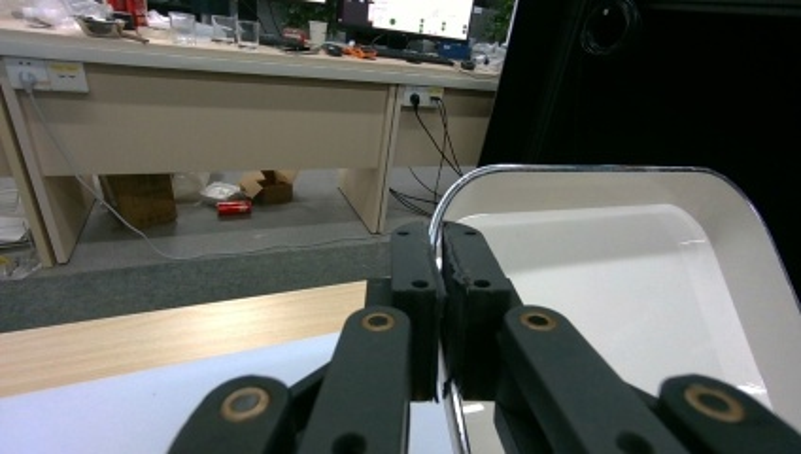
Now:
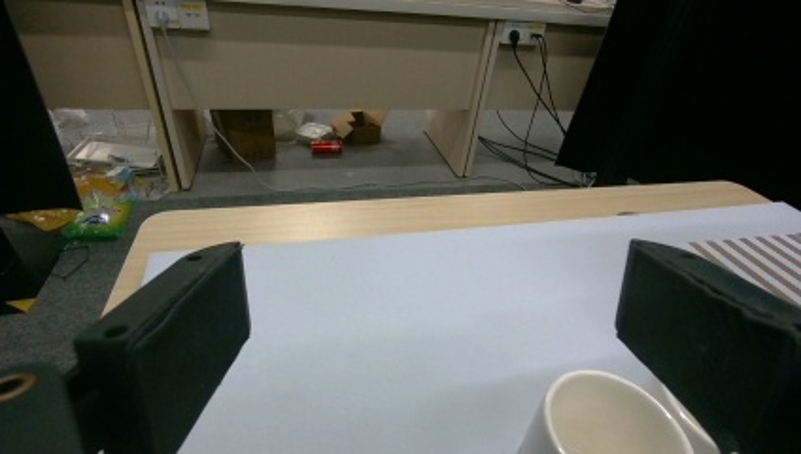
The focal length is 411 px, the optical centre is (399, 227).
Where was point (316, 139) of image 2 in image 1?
[222, 199]
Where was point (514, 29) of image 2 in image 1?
[414, 92]
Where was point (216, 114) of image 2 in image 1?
[103, 178]
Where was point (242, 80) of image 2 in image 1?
[130, 144]
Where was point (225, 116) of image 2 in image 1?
[114, 180]
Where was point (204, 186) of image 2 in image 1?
[87, 258]
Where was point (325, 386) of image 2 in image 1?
out of view
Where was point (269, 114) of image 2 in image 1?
[166, 177]
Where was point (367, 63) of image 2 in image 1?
[269, 125]
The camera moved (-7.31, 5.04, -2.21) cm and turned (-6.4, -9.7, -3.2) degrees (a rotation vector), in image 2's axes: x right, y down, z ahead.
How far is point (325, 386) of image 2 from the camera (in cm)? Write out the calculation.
Same point in image 1: out of view, so can't triangulate
Depth: about 26.2 cm
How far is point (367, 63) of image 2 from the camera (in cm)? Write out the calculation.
Same point in image 1: (269, 125)
Lens distortion: small
Without the rotation = (269, 125) rotated by (6.4, 9.7, 3.2) degrees = (346, 74)
Shift in x = 346 - 367 = -21 px
Pixels from centre = 346 - 399 = -53 px
Depth = (focal length * move right - pixels from centre * move ahead) / shift = (411 * (-7.31) - (-53) * (-2.21)) / (-21) = (-3004.41 - 117.13) / (-21) = -3121.54 / (-21) = 148.6 cm
